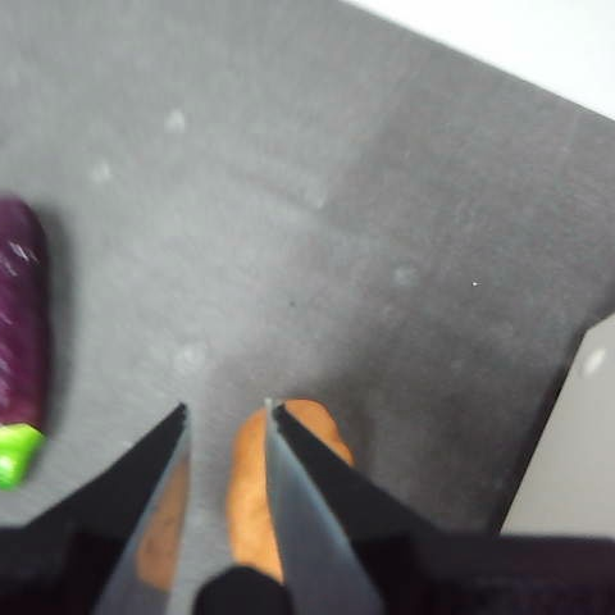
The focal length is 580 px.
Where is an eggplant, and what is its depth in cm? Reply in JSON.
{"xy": [4, 231], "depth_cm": 33.0}
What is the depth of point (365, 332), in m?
0.361
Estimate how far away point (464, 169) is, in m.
0.423
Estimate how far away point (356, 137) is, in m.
0.431
